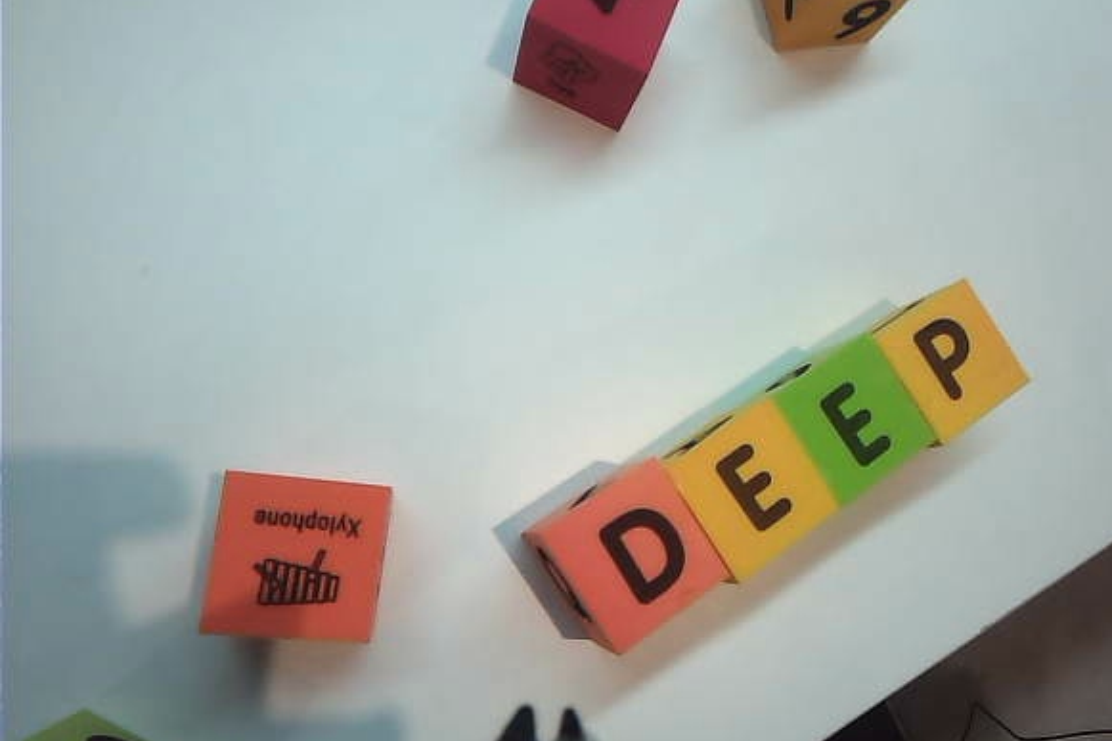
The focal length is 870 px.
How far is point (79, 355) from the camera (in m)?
0.316
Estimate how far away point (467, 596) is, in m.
0.337
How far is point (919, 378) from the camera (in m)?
0.342
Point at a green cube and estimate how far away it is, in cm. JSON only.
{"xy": [852, 412], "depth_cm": 33.3}
